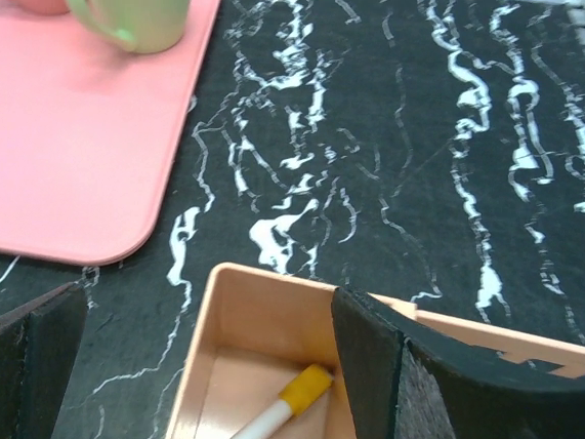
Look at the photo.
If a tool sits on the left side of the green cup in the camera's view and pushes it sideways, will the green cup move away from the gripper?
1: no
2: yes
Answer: 1
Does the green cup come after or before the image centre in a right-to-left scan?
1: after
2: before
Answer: 1
